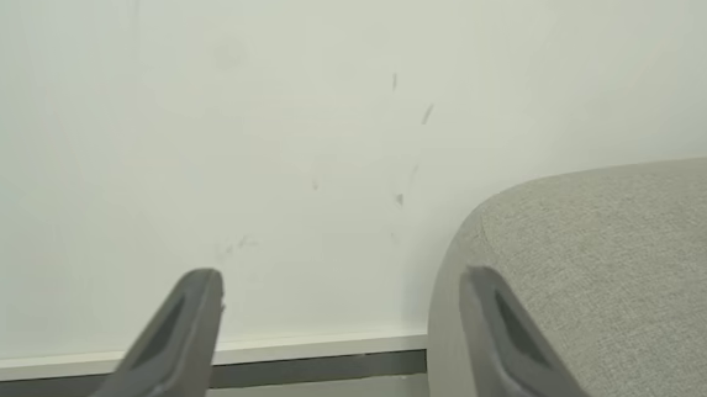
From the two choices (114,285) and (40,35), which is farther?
(114,285)

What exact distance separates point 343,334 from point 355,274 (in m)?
0.087

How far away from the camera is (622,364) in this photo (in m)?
0.291

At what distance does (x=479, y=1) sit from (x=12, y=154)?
488 mm

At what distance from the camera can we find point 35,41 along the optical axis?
57.5 cm

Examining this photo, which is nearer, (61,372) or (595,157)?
(595,157)

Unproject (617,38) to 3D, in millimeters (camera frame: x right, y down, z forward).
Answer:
(252, -152, 579)

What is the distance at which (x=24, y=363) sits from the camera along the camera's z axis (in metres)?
0.722

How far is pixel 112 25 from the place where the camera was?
57.0 centimetres

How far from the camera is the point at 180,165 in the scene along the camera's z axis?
2.055ft

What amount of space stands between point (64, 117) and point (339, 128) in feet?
0.899

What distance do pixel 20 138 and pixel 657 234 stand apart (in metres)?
0.589

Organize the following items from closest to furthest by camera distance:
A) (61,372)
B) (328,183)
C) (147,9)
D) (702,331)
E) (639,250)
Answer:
(702,331), (639,250), (147,9), (328,183), (61,372)

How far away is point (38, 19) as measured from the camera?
1.860ft

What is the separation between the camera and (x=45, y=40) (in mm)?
575

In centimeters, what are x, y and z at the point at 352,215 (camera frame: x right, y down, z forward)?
(-0.1, 1.9, 65.1)

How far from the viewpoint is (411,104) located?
1.976ft

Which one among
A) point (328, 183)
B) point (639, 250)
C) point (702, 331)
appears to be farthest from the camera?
point (328, 183)

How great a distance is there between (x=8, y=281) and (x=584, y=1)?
683mm

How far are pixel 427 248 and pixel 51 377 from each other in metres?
0.498

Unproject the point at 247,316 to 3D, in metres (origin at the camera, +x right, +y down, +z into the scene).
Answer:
(-0.128, 0.142, 0.704)

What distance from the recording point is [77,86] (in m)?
0.592
